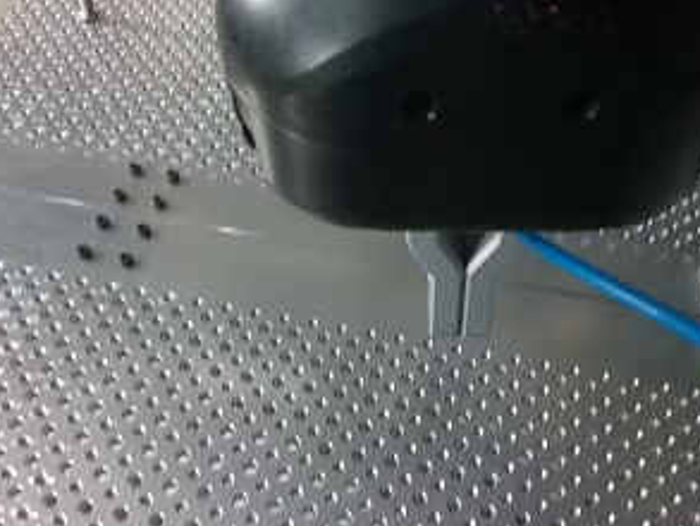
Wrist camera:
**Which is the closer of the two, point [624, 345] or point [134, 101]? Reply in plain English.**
Of point [624, 345] and point [134, 101], the shallower in depth is point [624, 345].

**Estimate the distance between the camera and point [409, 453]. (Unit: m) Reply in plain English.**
The range from the camera to point [409, 453] is 0.438 meters.

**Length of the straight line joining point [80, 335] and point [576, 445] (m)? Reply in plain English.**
Going straight from point [80, 335] to point [576, 445] covers 0.326 meters.

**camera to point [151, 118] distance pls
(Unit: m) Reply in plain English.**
Measured from the camera, point [151, 118] is 0.634 meters away.

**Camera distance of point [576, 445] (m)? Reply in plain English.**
Point [576, 445] lies at roughly 0.440 meters from the camera.

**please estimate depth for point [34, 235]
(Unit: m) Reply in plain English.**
From the look of it, point [34, 235] is 0.541 meters from the camera.

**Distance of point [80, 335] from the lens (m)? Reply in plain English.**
The camera depth at point [80, 335] is 0.487 meters.

